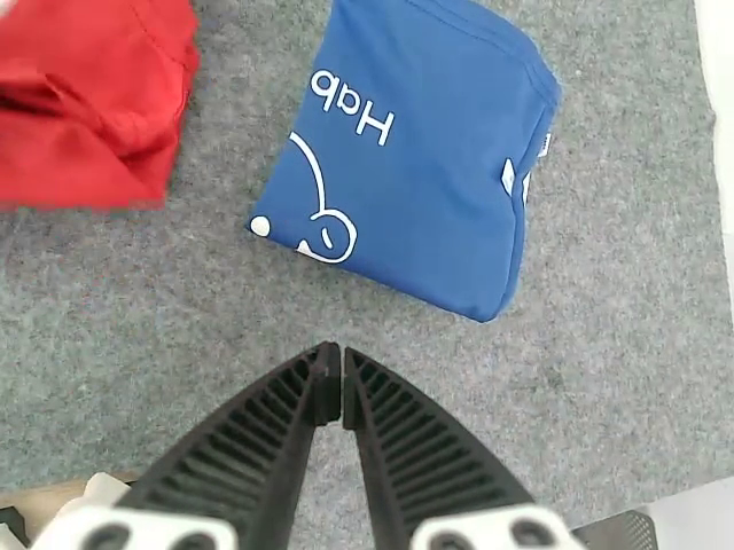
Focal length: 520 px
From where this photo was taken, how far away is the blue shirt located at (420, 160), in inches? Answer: About 10.9 inches from the camera.
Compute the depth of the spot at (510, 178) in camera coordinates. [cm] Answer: Roughly 29.5 centimetres.
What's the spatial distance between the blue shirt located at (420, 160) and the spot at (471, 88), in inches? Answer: Just about 2.0 inches.
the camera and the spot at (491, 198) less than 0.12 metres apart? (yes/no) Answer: No
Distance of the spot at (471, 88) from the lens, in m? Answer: I'd say 0.285 metres.
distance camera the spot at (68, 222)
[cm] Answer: Looks like 24.5 centimetres.
